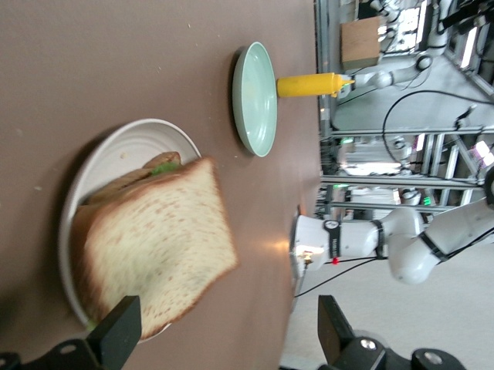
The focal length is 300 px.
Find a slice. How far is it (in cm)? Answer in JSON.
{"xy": [155, 243], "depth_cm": 23.0}
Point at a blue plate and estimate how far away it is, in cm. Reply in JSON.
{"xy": [255, 82], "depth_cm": 56.3}
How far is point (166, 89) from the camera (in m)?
0.325
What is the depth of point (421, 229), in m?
0.840
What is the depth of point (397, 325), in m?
0.985
